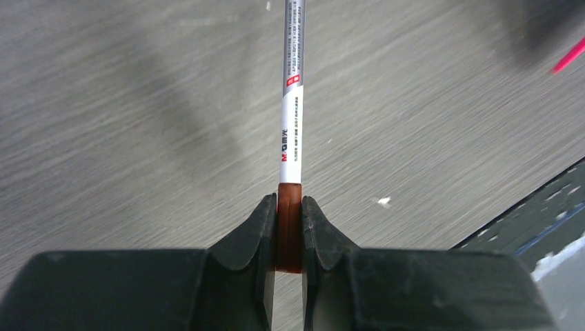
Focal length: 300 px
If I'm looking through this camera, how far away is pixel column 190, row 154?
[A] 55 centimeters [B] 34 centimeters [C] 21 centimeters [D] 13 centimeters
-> [C]
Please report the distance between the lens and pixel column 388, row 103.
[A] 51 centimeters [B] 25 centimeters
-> [B]
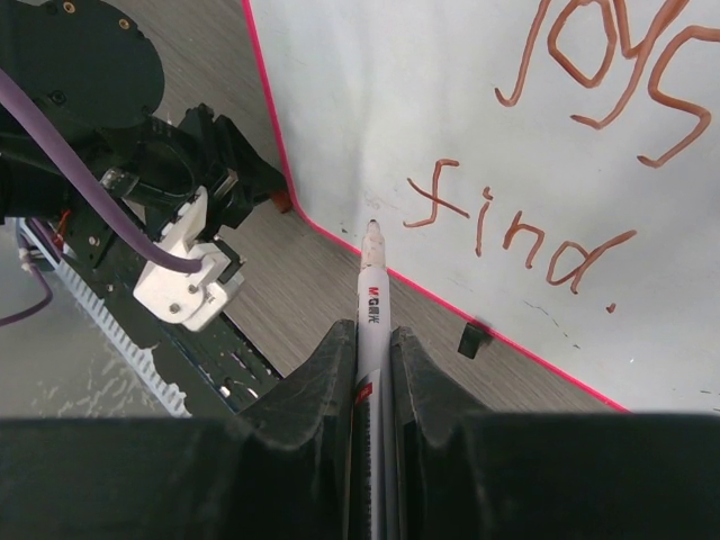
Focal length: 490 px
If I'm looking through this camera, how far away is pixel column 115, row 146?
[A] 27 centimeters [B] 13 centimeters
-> [A]
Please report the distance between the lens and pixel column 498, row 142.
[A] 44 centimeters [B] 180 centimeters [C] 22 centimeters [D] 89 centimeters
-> [C]
